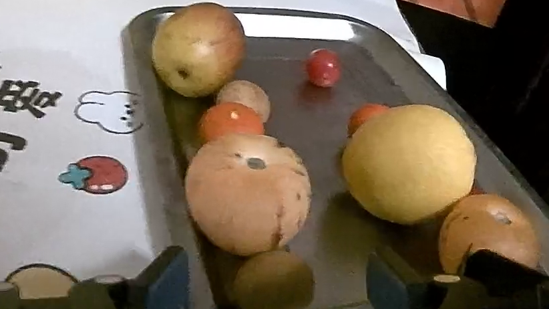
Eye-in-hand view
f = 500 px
<question>Tearing strips off a print of this image starting at its top, which of the small brown kiwi at 272,290 or the big yellow pear at 409,163 is torn away first?</question>
<answer>The big yellow pear</answer>
<question>Taking image rows numbered from the top, is the row of the small brown kiwi at 272,290 minus the row of the big yellow pear at 409,163 negative or positive?</question>
<answer>Positive</answer>
<question>Which way do you tap the small brown kiwi at 272,290, left or right in this view, to open the gap between it and the big yellow pear at 409,163?</question>
<answer>Left</answer>
<question>On a slide of this picture viewed from its printed side, which way from the big yellow pear at 409,163 is the small brown kiwi at 272,290, right or left?</question>
<answer>Left</answer>
